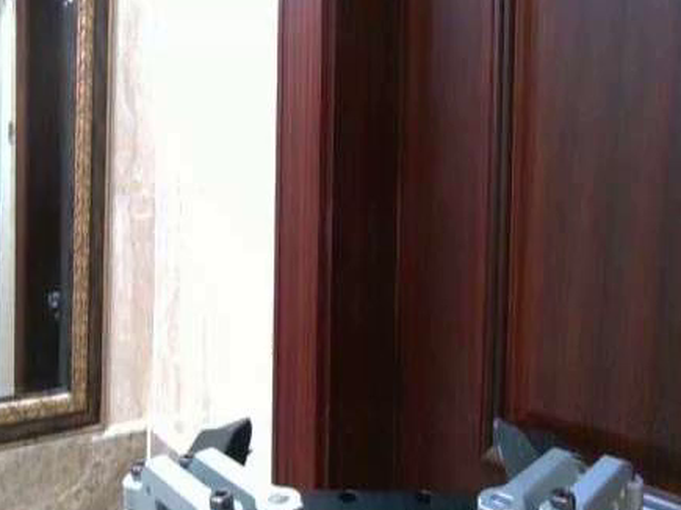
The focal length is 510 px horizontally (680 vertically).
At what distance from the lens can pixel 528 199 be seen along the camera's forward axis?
0.457 metres

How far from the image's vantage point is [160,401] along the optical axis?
2.631ft

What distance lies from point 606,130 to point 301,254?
0.971ft

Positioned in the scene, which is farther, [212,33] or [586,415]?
[212,33]

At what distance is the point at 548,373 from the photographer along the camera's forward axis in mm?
439

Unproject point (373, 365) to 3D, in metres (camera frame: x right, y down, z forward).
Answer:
(0.037, 0.090, 0.562)

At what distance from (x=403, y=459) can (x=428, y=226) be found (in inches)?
7.64

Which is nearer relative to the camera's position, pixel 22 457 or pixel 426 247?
pixel 426 247

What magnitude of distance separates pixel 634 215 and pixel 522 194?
0.319ft

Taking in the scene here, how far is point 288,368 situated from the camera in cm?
54.8

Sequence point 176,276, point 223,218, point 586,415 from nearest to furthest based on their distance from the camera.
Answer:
point 586,415
point 223,218
point 176,276

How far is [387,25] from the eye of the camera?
566mm

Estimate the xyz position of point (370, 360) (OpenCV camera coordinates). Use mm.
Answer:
(34, 86, 559)

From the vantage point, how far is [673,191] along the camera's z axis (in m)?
0.371

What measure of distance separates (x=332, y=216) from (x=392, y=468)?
8.75 inches

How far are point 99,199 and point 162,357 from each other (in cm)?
20.6

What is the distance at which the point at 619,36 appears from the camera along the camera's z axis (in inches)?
15.86

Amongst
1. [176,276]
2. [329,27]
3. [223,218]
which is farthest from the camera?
[176,276]

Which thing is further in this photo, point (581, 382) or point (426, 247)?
point (426, 247)

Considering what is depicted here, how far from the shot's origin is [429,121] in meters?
0.543

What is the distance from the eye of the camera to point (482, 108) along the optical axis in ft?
1.621

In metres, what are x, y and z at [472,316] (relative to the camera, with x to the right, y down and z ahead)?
(0.129, 0.045, 0.497)

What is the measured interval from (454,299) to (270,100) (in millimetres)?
280
